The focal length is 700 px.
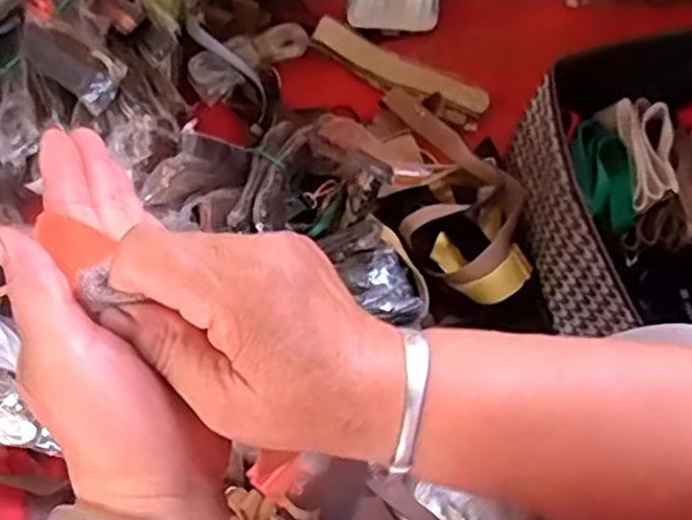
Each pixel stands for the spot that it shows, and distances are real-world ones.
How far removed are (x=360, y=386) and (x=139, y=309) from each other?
83 mm

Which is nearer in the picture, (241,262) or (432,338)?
(241,262)

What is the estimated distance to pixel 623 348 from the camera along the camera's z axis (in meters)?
0.301

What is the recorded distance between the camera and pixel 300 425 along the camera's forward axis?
0.240 metres

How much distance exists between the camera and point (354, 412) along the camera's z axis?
0.808ft

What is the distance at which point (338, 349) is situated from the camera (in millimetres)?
245

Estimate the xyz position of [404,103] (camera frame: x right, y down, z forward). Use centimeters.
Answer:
(6.9, -19.3, 94.9)

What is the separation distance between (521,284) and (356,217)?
219 mm

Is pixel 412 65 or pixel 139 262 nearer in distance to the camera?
pixel 139 262

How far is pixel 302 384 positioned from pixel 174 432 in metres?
0.053

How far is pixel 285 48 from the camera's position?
40.45 inches

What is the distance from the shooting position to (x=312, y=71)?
3.373 feet

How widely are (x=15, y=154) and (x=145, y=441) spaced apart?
0.698 metres

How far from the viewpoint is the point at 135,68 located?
89.6 centimetres

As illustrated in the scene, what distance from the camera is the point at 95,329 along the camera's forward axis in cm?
24.1

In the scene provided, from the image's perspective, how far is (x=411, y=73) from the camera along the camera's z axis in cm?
103.2

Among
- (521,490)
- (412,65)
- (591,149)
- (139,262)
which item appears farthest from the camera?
(412,65)

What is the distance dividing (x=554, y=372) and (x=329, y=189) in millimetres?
595

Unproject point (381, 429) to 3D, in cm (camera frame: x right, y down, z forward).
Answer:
(1.2, 6.2, 25.5)

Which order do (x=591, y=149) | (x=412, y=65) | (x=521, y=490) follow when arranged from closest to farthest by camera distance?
(x=521, y=490) < (x=591, y=149) < (x=412, y=65)

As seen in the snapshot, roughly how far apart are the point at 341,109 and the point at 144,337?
31.69 inches

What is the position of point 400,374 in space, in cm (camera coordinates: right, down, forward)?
(2.0, 4.3, 26.2)

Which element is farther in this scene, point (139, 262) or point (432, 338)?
point (432, 338)
